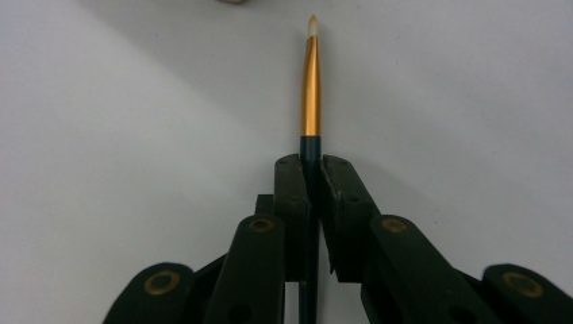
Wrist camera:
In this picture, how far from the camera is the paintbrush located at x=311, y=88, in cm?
9.3 centimeters from the camera.

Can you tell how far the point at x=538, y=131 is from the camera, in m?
It's about 0.116 meters away.

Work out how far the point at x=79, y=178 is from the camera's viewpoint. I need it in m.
0.111 meters from the camera.

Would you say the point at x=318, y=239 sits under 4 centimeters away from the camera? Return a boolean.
false

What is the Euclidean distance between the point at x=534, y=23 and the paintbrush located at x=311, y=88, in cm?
Around 9.7 centimeters.

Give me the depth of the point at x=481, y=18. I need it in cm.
I'd estimate 11.4 centimeters.

